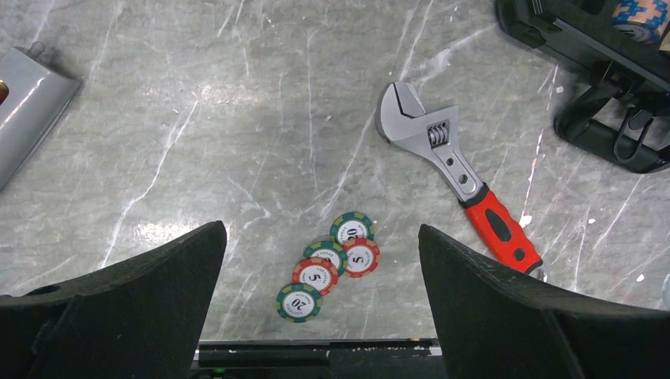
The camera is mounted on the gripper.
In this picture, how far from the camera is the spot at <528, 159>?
~12.5 in.
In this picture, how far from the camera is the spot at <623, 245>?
~14.3 in.
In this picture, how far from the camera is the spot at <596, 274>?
~14.4 in.
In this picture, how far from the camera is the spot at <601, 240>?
~14.0 in.
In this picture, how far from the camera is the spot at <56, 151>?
~9.6 in.
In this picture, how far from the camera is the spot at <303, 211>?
~11.4 in.
